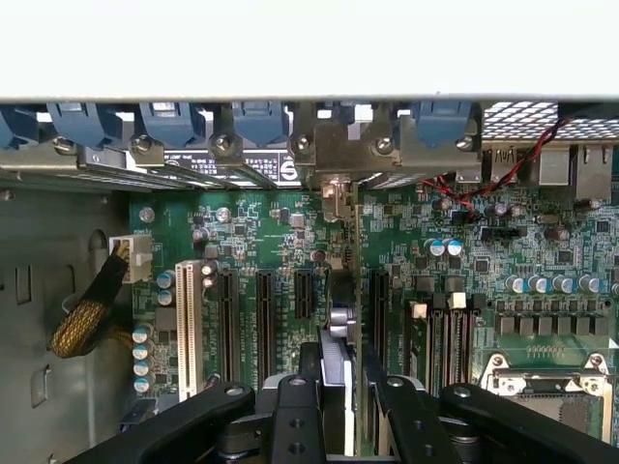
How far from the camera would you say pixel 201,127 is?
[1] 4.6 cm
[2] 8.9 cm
2
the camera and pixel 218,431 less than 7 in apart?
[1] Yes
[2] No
1
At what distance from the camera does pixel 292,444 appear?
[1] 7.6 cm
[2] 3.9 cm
1
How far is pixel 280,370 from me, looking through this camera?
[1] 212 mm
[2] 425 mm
1
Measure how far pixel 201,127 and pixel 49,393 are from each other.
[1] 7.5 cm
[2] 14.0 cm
2
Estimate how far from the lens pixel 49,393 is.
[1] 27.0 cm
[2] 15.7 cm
2
